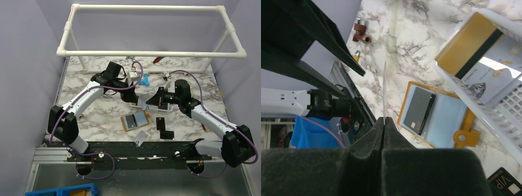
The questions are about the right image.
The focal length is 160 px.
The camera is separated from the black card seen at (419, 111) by 13 inches.
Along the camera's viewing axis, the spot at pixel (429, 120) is 12 inches out.
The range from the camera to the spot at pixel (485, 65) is 9 inches.
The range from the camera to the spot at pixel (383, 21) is 19 inches.
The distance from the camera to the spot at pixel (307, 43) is 7 inches.
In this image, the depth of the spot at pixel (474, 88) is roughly 9 inches.
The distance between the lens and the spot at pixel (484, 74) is 9 inches.
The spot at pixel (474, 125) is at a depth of 10 inches.
